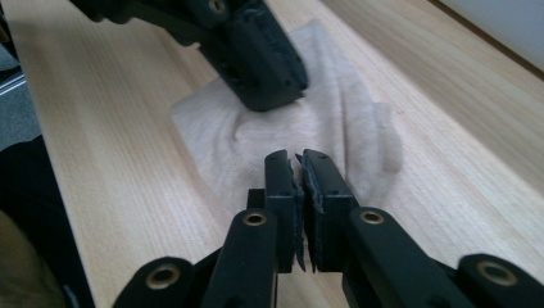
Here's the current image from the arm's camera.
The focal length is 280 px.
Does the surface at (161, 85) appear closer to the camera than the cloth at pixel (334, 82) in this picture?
no
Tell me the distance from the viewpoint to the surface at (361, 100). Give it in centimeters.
10.9 cm, roughly.
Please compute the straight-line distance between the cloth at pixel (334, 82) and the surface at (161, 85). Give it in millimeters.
It comes to 100 mm.
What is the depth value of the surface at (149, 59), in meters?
Looks like 0.166 m.
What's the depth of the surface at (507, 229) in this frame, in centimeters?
Looks like 10.8 cm.
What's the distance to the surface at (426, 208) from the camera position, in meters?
Looks like 0.115 m.
